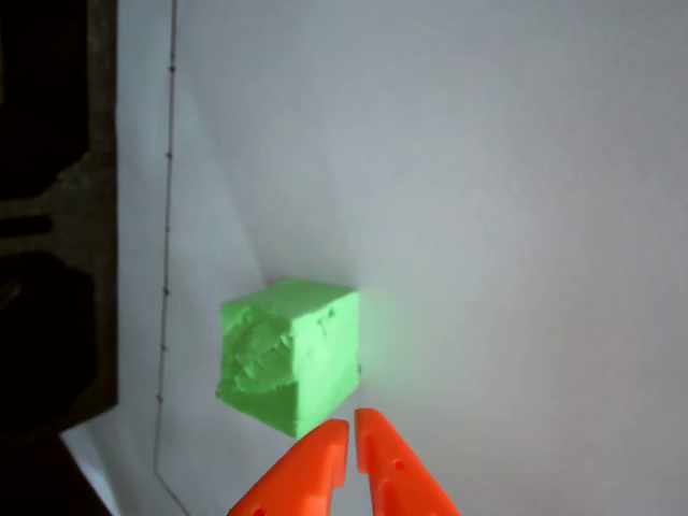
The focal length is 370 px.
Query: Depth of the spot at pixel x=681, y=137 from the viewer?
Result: 3.7 inches
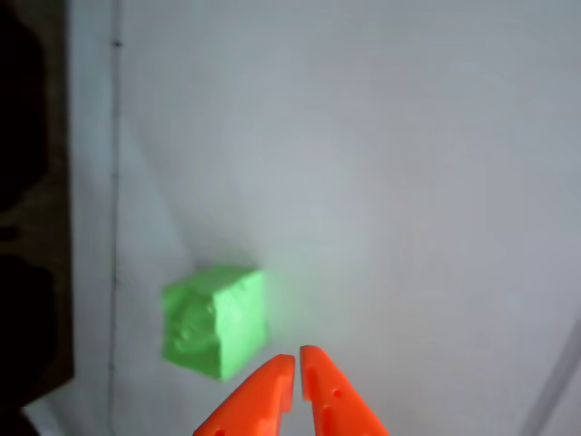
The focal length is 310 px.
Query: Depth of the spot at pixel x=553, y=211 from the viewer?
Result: 6.8 inches
